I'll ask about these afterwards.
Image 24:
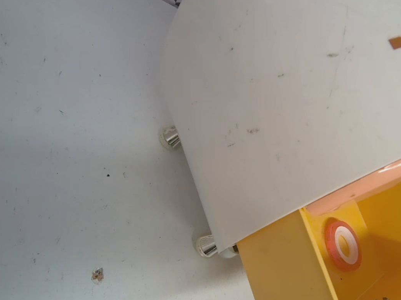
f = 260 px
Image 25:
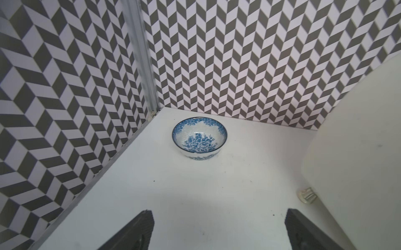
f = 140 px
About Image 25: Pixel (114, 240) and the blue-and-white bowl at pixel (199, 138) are 0.30 meters apart.
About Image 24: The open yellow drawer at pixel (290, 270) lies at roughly 0.15 meters from the camera.
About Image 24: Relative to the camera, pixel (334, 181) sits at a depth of 0.13 meters.
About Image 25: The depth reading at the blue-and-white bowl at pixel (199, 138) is 0.37 meters.
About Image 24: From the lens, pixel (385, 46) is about 0.14 meters away.
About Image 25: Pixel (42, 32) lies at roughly 0.21 meters from the camera.
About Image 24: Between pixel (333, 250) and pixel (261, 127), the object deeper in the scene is pixel (333, 250).
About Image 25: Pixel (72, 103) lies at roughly 0.26 meters from the camera.
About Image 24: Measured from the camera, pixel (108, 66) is 0.34 meters away.
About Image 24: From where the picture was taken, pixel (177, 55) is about 0.23 meters away.
